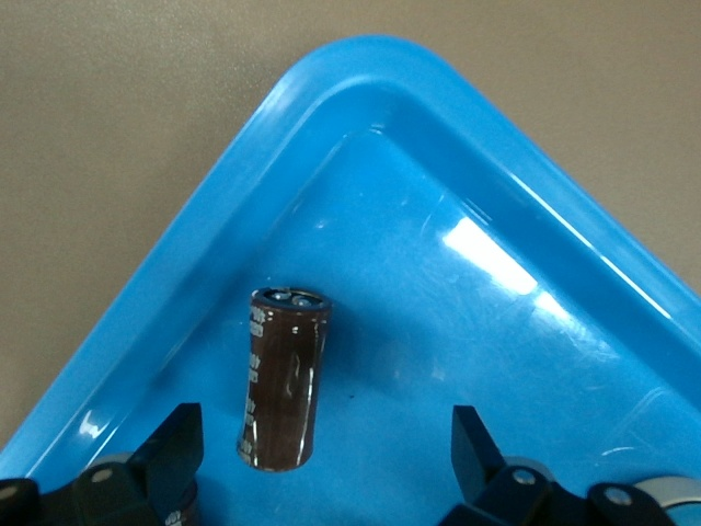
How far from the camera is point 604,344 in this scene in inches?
6.84

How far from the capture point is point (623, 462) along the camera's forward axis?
0.605 feet

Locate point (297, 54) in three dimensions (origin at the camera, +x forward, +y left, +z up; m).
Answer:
(0.153, 0.021, 0.077)

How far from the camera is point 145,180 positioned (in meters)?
0.160

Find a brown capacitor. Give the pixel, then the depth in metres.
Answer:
(283, 378), 0.143 metres

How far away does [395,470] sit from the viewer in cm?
18.3

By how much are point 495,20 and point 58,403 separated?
0.204 meters

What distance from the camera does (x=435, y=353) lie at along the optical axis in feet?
0.569

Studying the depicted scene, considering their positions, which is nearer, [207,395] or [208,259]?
[208,259]

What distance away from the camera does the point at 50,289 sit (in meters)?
0.168

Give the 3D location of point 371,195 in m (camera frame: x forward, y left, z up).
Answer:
(0.161, -0.007, 0.027)

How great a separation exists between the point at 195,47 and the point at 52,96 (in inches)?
2.21

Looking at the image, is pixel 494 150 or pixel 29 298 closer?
pixel 494 150

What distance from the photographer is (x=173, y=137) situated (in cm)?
15.8

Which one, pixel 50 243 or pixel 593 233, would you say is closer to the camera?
pixel 593 233

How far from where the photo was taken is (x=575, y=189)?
0.434 feet

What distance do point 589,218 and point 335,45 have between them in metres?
0.095

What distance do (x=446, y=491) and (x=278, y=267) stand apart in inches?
4.81
